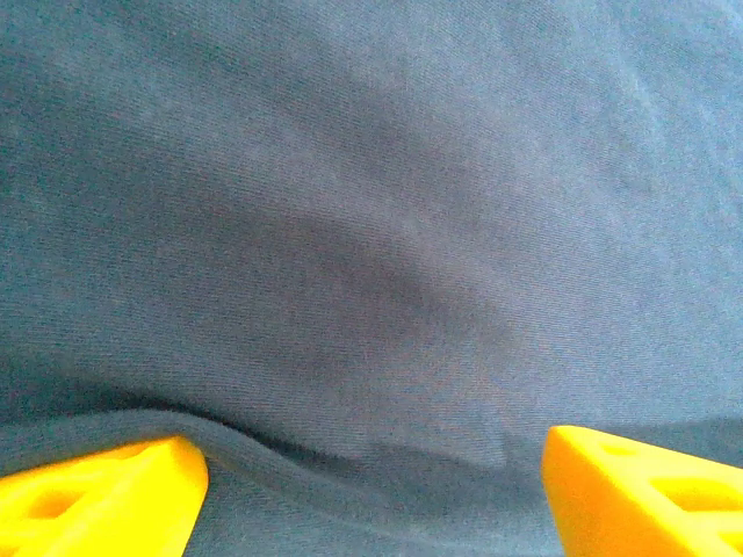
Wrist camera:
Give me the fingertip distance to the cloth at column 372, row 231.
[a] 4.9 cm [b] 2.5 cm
[a]
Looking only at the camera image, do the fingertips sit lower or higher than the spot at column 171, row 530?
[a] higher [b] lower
[a]
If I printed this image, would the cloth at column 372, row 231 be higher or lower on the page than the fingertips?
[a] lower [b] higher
[b]
